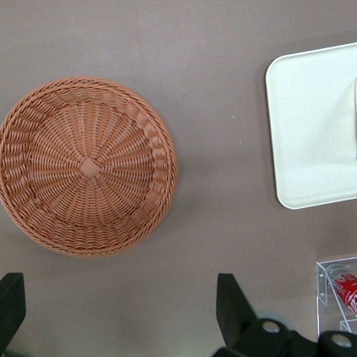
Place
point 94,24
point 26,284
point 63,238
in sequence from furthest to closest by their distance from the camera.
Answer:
point 26,284 → point 63,238 → point 94,24

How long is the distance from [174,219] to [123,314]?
219 mm

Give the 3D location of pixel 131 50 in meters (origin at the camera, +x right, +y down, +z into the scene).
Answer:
(-0.077, -0.209, 0.526)

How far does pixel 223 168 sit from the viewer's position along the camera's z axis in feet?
1.931

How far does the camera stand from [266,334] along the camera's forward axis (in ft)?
0.341

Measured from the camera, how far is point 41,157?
541 mm

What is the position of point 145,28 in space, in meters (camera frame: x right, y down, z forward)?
(-0.053, -0.242, 0.521)

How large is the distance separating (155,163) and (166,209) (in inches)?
3.13

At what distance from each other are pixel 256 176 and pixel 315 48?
0.755 feet

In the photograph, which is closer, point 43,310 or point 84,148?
point 84,148

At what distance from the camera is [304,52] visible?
552mm

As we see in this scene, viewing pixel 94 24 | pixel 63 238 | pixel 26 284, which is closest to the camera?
pixel 94 24

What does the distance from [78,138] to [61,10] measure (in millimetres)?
205

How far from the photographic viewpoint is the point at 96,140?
54.2cm

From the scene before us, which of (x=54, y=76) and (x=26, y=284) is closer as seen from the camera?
(x=54, y=76)

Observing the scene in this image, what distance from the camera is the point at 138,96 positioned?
490mm

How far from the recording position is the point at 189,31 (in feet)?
1.737

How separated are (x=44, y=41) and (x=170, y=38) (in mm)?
205

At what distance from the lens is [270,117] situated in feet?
1.877

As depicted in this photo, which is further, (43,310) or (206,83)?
(43,310)

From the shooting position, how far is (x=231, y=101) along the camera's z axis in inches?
22.15

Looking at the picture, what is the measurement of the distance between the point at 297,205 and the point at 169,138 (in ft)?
0.897

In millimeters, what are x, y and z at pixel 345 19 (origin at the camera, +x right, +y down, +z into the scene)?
(268, -256, 550)
